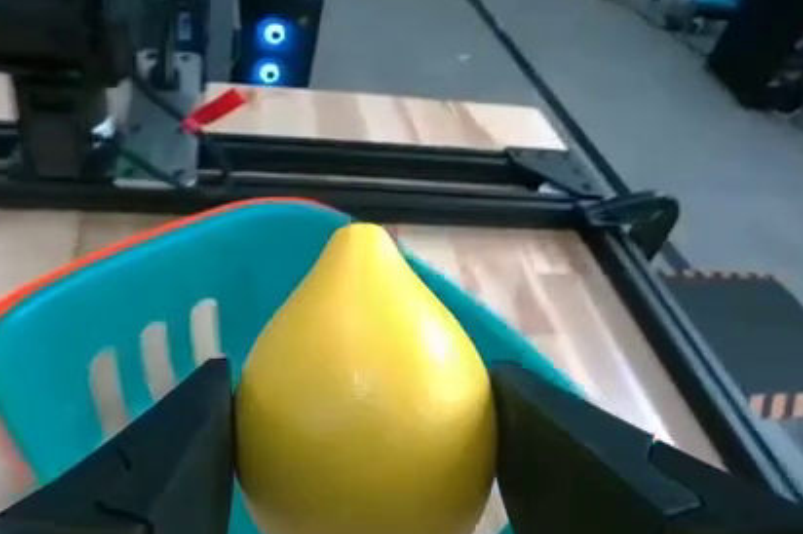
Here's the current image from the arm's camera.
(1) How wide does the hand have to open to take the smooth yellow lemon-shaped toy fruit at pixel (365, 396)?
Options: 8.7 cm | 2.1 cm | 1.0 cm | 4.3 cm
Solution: 4.3 cm
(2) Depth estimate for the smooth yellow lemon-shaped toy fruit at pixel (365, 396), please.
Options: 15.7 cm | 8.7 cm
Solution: 8.7 cm
